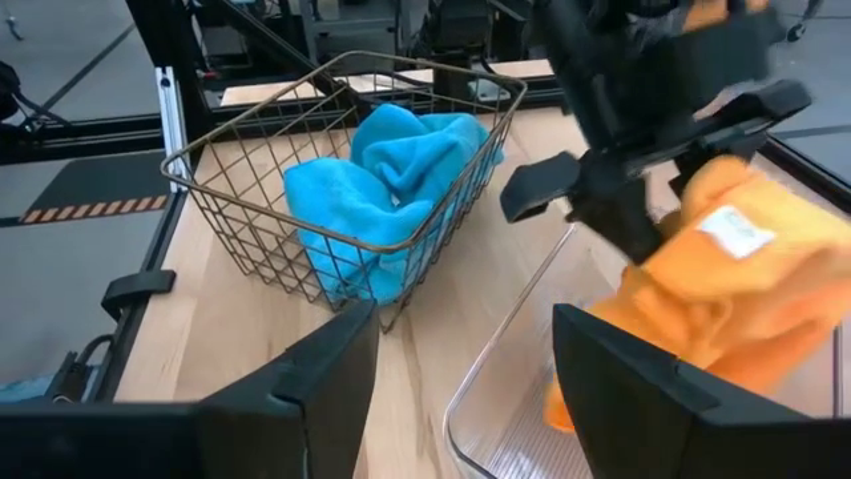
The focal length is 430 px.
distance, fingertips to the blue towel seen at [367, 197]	31.2 centimeters
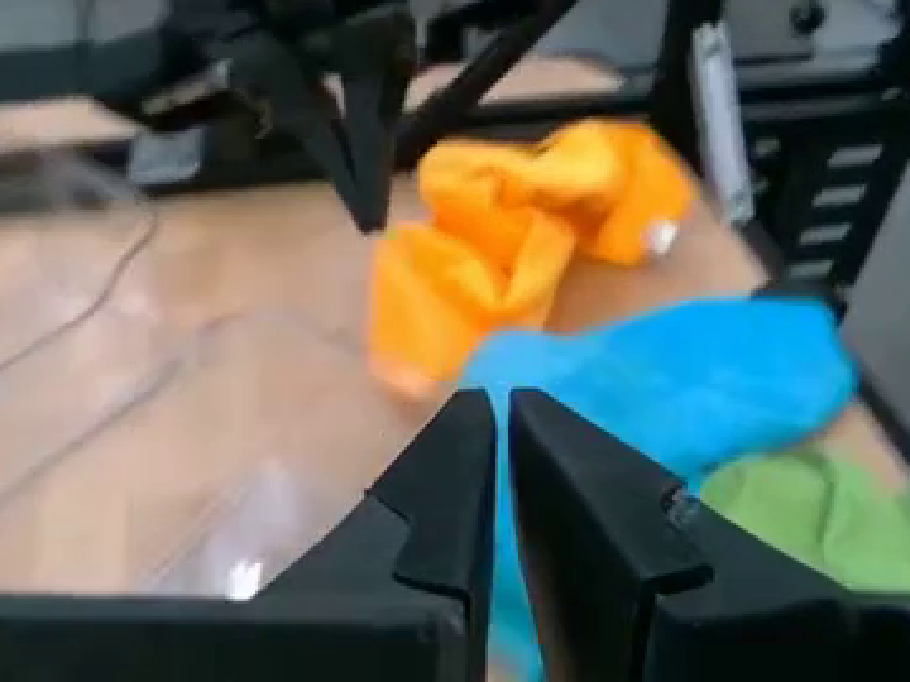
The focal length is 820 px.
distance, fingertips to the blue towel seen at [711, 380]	40.8 centimeters
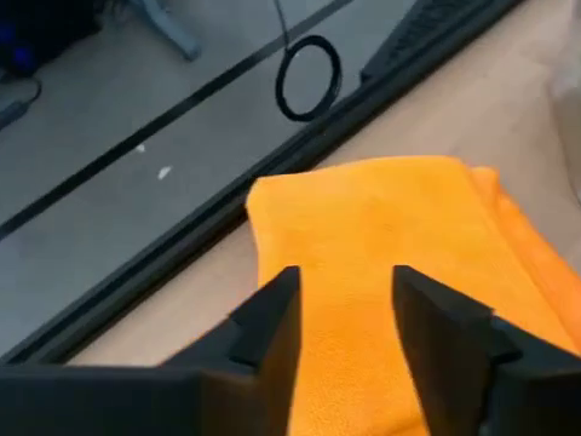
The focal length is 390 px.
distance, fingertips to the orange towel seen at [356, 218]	12.1 centimeters
